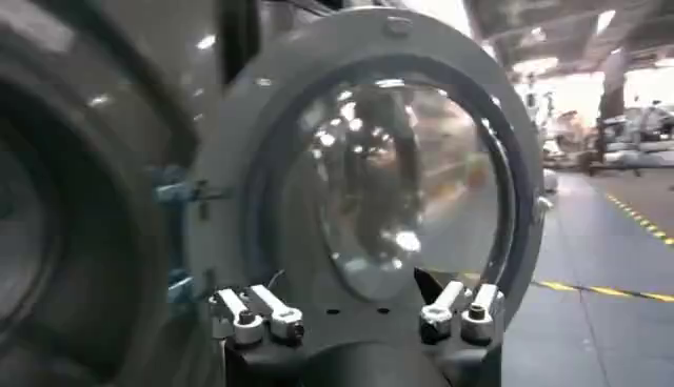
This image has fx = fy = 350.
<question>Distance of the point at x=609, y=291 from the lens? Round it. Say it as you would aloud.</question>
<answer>One hundred fifty-three centimetres.</answer>
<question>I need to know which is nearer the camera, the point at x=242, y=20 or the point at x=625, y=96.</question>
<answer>The point at x=242, y=20.</answer>
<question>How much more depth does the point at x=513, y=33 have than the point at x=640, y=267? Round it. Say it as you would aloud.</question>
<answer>Five hundred thirty-six centimetres.</answer>
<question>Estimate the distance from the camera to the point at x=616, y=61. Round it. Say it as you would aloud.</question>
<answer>Six hundred forty-nine centimetres.</answer>
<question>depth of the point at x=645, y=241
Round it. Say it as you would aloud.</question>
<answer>Two hundred twenty-one centimetres.</answer>
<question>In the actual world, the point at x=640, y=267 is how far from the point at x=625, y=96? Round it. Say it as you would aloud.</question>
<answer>Six hundred thirty-eight centimetres.</answer>
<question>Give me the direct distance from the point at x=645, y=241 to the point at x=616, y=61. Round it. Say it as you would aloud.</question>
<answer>Six hundred ten centimetres.</answer>
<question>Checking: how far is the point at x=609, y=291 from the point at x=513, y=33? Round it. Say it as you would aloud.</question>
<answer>Seven hundred twenty-two centimetres.</answer>
